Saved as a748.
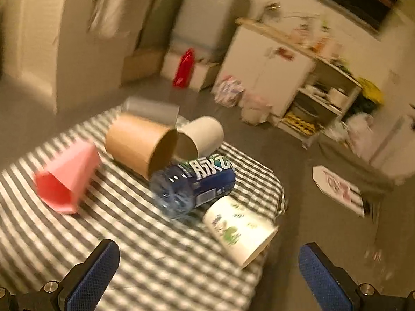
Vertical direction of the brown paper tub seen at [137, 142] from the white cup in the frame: up
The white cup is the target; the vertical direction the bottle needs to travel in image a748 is down.
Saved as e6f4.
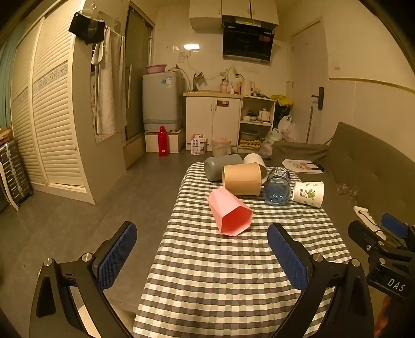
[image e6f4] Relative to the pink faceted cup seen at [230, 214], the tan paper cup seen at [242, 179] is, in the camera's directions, 48mm right, 59mm up and 102mm forward.
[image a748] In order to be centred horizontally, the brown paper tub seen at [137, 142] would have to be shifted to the right.
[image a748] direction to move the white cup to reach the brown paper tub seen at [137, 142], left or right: left
